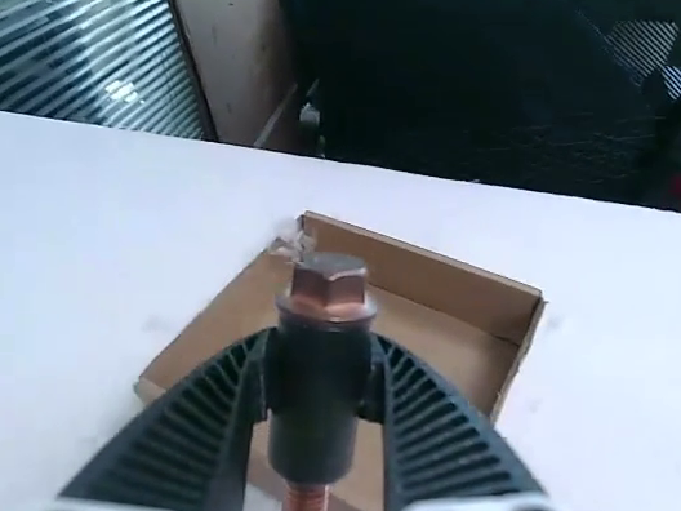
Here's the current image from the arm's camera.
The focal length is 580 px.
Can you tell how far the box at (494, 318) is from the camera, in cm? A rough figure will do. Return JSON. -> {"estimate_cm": 33}
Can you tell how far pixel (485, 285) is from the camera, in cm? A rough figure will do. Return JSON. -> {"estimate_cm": 32}
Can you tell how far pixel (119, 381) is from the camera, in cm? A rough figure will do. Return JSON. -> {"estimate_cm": 34}
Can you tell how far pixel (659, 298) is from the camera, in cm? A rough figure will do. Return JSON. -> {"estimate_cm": 36}
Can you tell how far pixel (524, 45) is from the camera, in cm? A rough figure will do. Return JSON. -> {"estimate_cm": 60}
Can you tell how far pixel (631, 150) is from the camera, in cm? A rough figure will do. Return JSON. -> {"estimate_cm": 66}
